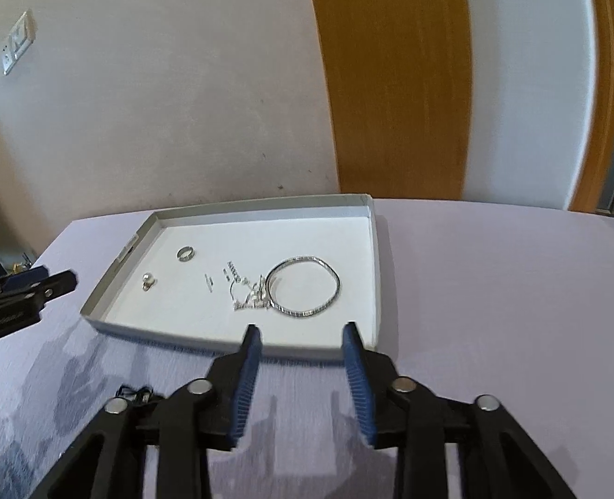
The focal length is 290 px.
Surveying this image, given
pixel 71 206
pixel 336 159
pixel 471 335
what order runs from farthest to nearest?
pixel 71 206 > pixel 336 159 > pixel 471 335

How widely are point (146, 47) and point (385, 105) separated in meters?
0.326

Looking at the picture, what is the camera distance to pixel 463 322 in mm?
205

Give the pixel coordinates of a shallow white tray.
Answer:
[371, 256]

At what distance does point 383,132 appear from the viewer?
30.1 cm

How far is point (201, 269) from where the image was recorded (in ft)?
0.979

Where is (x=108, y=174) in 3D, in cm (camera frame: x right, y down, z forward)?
(-36.7, -14.4, 42.9)

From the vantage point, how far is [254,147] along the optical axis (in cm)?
36.2

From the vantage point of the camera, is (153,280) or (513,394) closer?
(513,394)

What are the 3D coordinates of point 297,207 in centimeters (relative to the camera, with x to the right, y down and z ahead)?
(-1.2, -4.9, 33.6)

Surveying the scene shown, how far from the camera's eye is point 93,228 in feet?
1.463

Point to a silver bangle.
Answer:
[305,288]

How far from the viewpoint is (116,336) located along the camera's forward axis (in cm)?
23.9

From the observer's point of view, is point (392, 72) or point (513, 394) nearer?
point (513, 394)

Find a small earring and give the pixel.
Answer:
[148,281]

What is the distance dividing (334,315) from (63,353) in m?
0.310

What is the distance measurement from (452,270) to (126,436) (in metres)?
0.273

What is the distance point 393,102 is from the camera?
0.905 feet

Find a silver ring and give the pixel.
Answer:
(185, 253)

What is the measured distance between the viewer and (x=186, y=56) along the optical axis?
11.09 inches

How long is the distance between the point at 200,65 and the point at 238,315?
1.000ft
